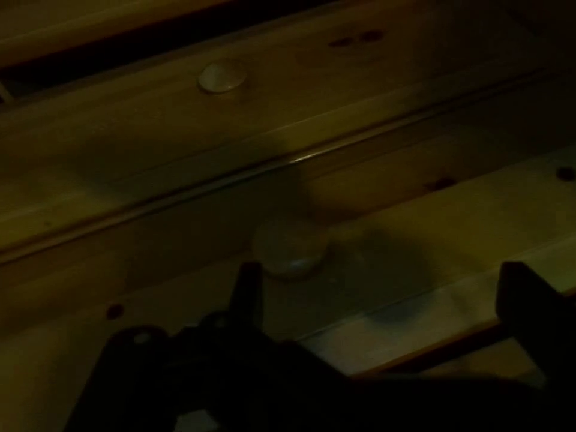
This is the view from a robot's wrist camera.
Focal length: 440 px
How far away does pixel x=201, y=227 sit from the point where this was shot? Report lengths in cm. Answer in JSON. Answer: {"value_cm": 29.9}
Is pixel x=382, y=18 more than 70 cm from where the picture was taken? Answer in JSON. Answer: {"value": false}
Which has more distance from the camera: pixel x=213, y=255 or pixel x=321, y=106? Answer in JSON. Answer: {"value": "pixel x=321, y=106"}
